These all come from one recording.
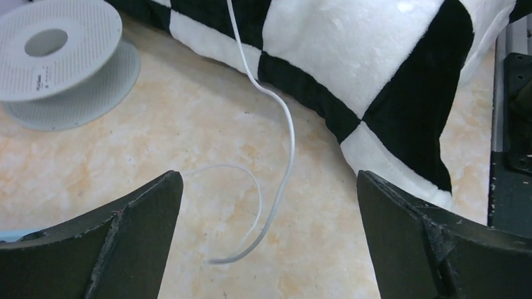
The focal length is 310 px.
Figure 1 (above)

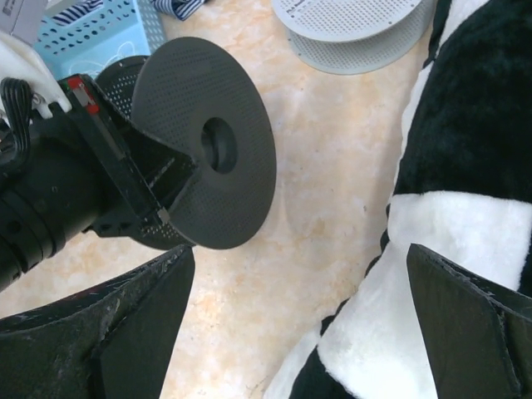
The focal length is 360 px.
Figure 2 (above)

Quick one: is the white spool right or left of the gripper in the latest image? right
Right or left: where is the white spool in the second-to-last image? left
